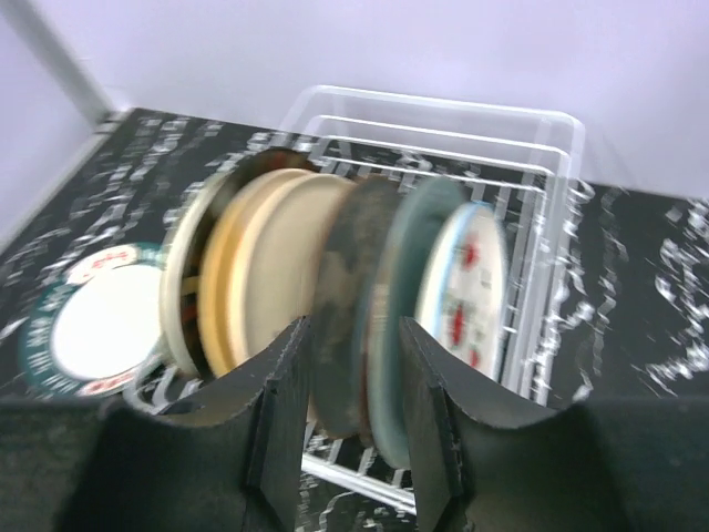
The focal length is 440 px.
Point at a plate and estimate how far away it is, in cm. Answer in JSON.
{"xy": [432, 202], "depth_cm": 30.1}
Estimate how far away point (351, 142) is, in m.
0.628
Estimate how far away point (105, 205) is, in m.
0.625
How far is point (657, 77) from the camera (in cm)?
41.2
